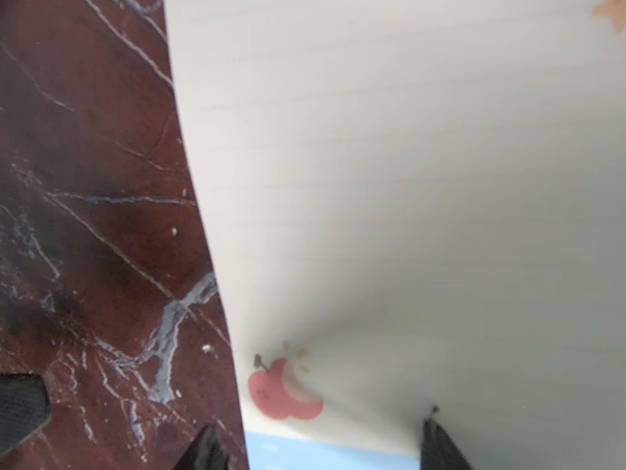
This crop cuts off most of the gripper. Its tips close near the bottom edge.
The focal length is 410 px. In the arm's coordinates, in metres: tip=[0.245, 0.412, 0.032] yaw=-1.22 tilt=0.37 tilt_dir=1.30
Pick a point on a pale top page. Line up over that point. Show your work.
Pale top page: pixel (439, 71)
Where the gripper would land: (329, 423)
Gap right in the image ≈ 0.021 m
Gap up in the image ≈ 0.077 m
Image right, in the arm's axes = (cos(yaw), sin(yaw)) = (cos(-1.22), sin(-1.22)) = (0.344, -0.939)
Image up, in the arm's axes = (-sin(yaw), cos(yaw)) = (0.939, 0.344)
Move = gap right · image right + gap up · image up = 0.021 · (0.344, -0.939) + 0.077 · (0.939, 0.344) = (0.080, 0.007) m
New position = tip + move = (0.245, 0.412) + (0.080, 0.007) = (0.325, 0.419) m
Length of the move = √(0.080² + 0.007²) = 0.080 m
Lined up already (within 0.02 m)? 0.080 ≥ 0.02, so no
